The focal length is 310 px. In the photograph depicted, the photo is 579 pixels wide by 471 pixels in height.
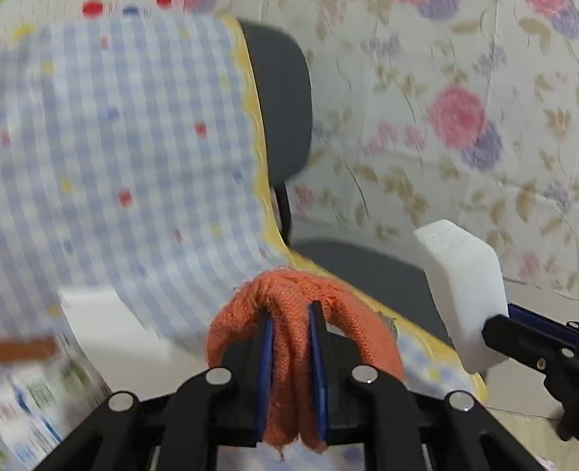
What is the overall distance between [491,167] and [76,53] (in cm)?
65.4

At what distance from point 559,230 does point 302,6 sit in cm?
67.0

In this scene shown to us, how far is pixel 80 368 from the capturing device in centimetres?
20.0

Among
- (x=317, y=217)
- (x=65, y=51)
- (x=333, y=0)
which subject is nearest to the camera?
(x=65, y=51)

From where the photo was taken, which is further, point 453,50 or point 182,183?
point 453,50

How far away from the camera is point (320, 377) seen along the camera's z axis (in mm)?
80

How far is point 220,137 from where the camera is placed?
1.312ft

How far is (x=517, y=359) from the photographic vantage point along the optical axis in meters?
0.114

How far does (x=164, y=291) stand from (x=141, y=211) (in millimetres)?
103

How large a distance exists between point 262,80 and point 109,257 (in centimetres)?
32.3

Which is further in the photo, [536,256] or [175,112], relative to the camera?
[536,256]

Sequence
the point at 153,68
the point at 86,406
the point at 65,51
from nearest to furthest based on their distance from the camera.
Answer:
the point at 86,406
the point at 65,51
the point at 153,68

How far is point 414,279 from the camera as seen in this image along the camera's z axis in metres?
0.410

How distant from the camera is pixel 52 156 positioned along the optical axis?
25.6 centimetres

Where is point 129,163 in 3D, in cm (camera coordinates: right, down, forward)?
(-18.5, -8.4, 32.3)

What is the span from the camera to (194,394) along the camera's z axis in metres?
0.071

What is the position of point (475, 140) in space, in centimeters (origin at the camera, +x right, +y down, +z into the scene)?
(33.3, -17.1, 47.5)

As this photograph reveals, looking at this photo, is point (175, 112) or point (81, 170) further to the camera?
point (175, 112)

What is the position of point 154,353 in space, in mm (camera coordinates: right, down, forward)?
(-130, 113, 268)

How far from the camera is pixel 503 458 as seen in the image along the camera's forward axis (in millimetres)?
45

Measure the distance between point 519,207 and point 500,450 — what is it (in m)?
0.589

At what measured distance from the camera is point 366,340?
119 millimetres

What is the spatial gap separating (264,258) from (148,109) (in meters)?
0.260
